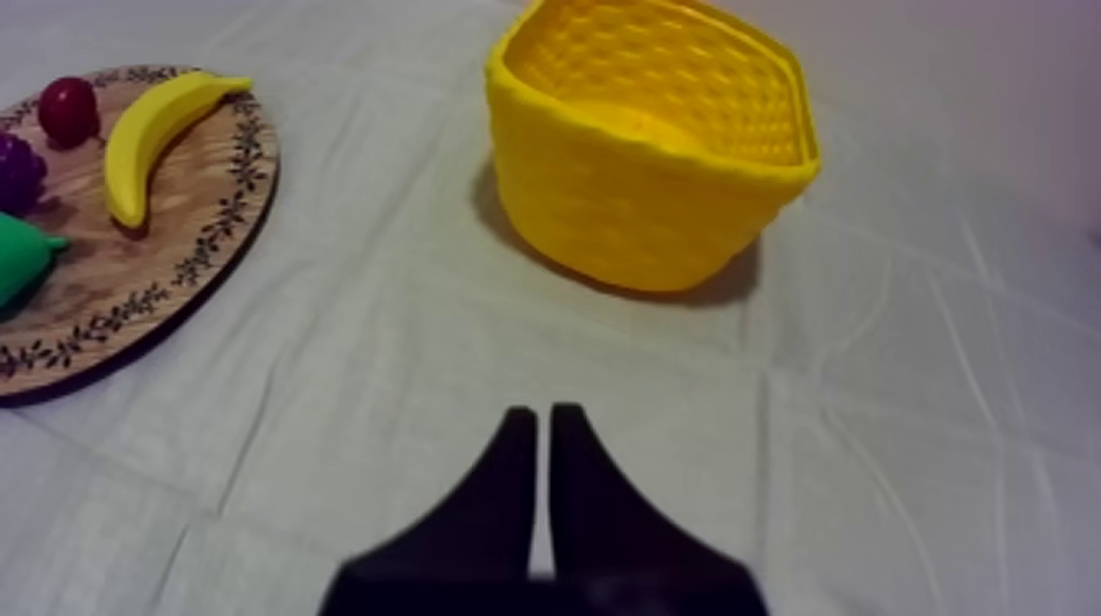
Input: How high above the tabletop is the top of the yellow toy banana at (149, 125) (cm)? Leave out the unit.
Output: 3.7
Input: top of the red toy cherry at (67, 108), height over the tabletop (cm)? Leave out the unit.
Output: 4.0
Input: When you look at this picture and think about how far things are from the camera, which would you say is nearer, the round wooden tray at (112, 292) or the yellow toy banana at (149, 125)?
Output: round wooden tray
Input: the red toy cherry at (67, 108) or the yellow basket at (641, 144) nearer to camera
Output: yellow basket
